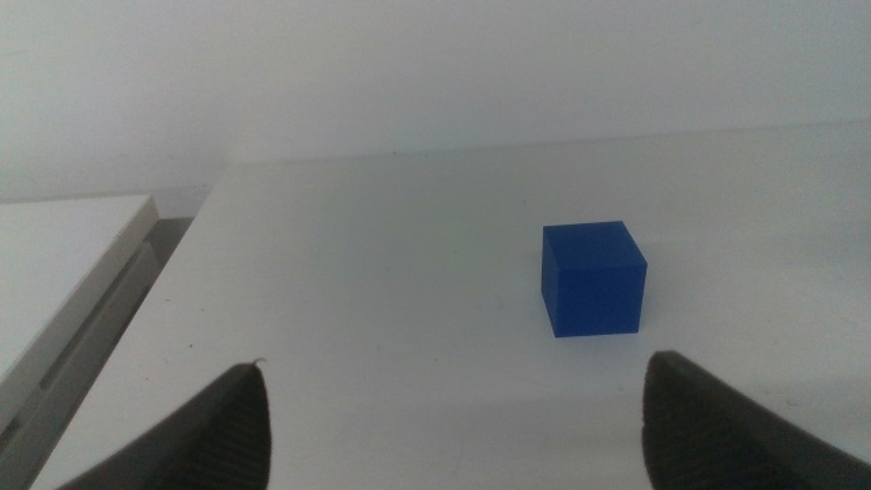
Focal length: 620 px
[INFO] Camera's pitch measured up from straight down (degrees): 58 deg
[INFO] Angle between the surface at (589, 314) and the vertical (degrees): 1 deg
